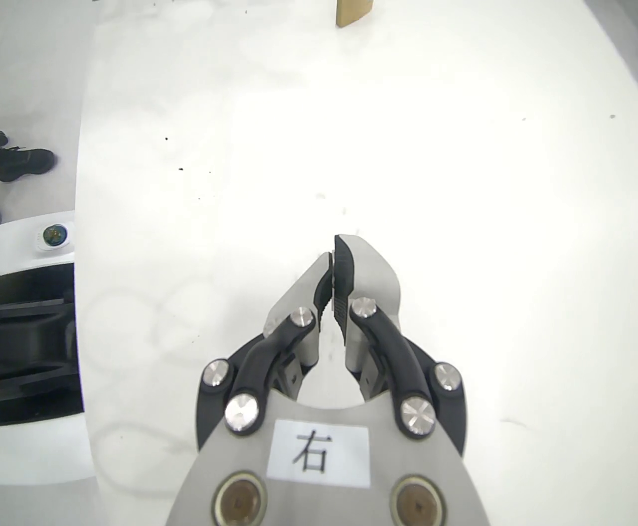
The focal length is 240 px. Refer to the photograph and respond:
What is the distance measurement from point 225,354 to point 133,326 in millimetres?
71

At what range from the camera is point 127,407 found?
152 millimetres

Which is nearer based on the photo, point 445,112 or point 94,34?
point 445,112

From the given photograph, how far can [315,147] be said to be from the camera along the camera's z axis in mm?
189

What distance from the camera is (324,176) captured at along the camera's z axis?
7.22 inches

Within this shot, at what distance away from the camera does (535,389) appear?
158mm

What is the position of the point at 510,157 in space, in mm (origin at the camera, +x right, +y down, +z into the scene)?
(153, -78, 192)

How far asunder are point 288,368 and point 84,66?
0.354m

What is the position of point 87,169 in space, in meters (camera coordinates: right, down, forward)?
(-0.203, -0.070, 0.189)

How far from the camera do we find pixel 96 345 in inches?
6.28

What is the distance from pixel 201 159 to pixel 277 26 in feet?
0.505

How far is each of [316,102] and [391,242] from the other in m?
0.133

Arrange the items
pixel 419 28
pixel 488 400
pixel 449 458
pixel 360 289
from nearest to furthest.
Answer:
pixel 449 458 < pixel 360 289 < pixel 488 400 < pixel 419 28

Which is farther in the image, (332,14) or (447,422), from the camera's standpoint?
(332,14)

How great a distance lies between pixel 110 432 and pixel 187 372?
71 mm

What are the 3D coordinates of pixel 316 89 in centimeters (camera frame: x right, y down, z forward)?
(-0.6, -13.9, 20.1)

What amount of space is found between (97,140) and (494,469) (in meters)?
0.399

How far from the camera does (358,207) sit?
17.8 centimetres

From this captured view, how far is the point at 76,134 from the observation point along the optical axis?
0.198 metres

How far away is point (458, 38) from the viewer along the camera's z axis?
8.51 inches

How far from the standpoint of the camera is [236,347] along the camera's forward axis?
159 mm

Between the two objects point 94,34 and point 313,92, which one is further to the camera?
point 94,34

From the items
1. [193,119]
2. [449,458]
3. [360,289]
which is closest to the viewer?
[449,458]
